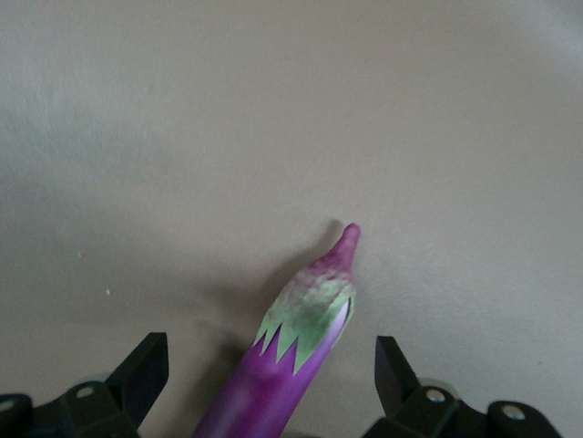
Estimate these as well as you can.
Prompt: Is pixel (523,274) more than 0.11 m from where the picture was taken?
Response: yes

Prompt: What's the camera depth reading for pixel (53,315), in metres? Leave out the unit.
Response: 0.176

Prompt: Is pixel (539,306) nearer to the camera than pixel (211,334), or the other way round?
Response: pixel (211,334)

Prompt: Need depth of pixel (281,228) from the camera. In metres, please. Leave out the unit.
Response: 0.194

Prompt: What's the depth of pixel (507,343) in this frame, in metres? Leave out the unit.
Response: 0.221

